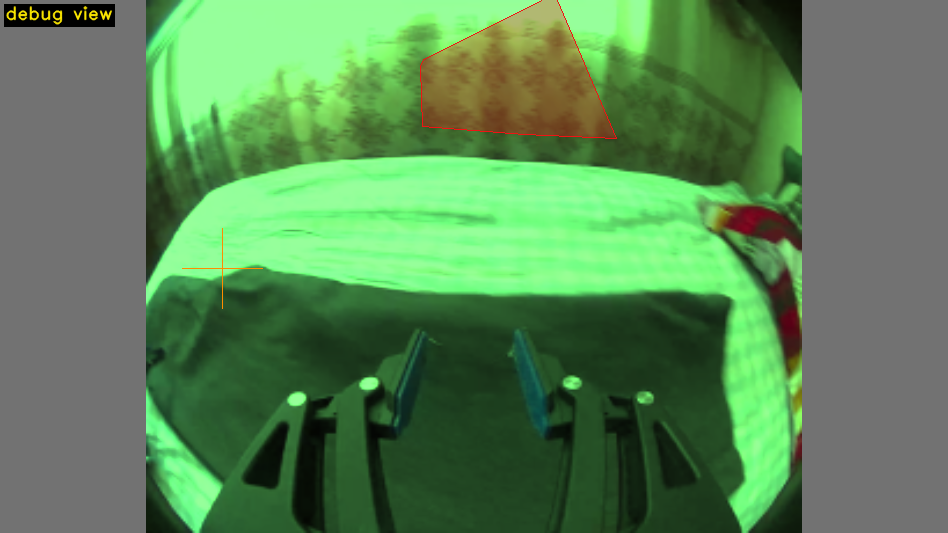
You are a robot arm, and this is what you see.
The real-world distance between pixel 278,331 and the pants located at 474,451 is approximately 20.0 cm.
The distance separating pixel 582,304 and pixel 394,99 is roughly 67.3 cm.
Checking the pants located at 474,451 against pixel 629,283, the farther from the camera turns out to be pixel 629,283.
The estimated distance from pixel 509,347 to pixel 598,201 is 25.3 cm.
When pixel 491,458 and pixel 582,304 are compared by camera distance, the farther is pixel 582,304.
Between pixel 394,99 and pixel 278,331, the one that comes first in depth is pixel 278,331.
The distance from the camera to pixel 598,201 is 31.6 cm.
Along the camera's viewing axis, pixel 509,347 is 18.4 cm out.
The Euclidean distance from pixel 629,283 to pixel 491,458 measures 21.5 cm.
